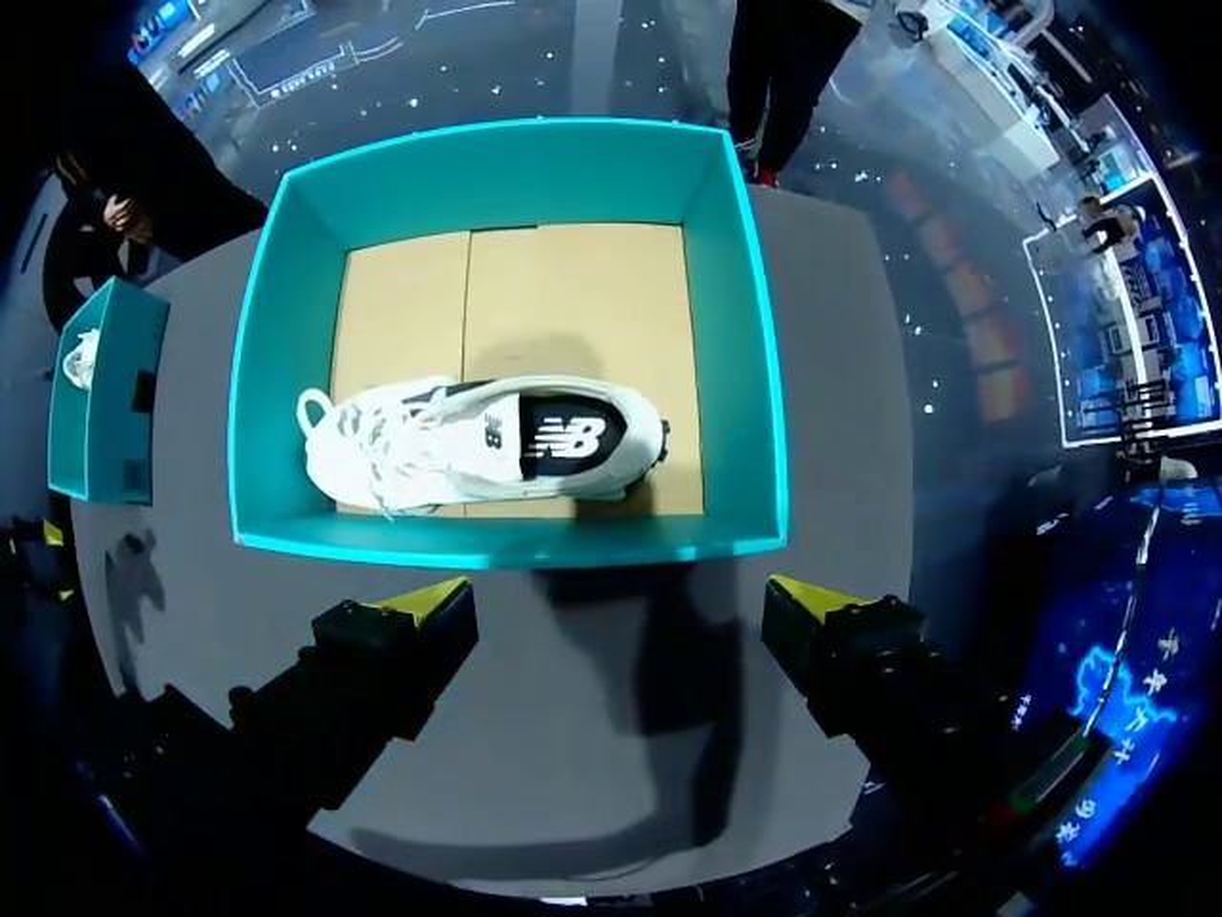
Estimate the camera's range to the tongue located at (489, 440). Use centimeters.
24.0 centimeters
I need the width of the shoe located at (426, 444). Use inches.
2.8 inches
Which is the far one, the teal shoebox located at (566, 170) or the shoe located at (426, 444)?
the teal shoebox
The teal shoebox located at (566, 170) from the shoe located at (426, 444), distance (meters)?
0.240 meters
